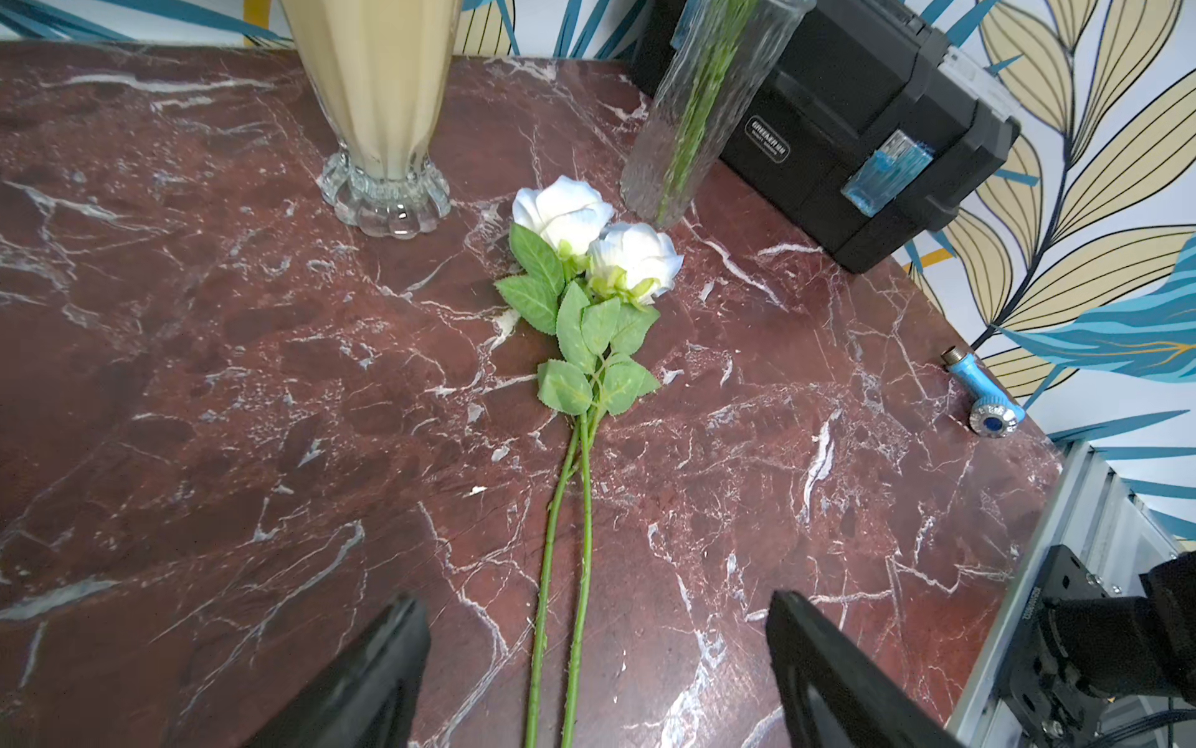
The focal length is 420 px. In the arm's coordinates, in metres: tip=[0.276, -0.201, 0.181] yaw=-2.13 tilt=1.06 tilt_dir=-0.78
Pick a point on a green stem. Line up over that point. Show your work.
Green stem: at (579, 427)
Going straight down, the gripper lands at: (486, 632)
Error right in the picture ≈ 0.047 m
Error up in the picture ≈ 0.117 m
Picture right, in the arm's axes = (cos(yaw), sin(yaw)) = (cos(-2.13), sin(-2.13)) = (-0.531, -0.848)
Picture up, in the arm's axes = (-sin(yaw), cos(yaw)) = (0.848, -0.531)
Move = error right * picture right + error up * picture up = 0.047 * (-0.531, -0.848) + 0.117 * (0.848, -0.531) = (0.074, -0.102) m
Target = tip + move = (0.276, -0.201) + (0.074, -0.102) = (0.350, -0.303) m
Length of the move = sqrt(0.074^2 + (-0.102)^2) = 0.126 m
Already lined up (within 0.02 m)? 0.126 >= 0.02, so no
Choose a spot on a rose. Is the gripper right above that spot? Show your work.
Rose: at (633, 255)
Going straight down, the gripper lands at: (486, 632)
Error right in the picture ≈ 0.073 m
Error up in the picture ≈ 0.237 m
Picture right, in the arm's axes = (cos(yaw), sin(yaw)) = (cos(-2.13), sin(-2.13)) = (-0.531, -0.848)
Picture up, in the arm's axes = (-sin(yaw), cos(yaw)) = (0.848, -0.531)
Move = error right * picture right + error up * picture up = 0.073 * (-0.531, -0.848) + 0.237 * (0.848, -0.531) = (0.162, -0.188) m
Target = tip + move = (0.276, -0.201) + (0.162, -0.188) = (0.438, -0.389) m
Length of the move = sqrt(0.162^2 + (-0.188)^2) = 0.248 m
Lined up (within 0.02 m)? 0.248 >= 0.02, so no
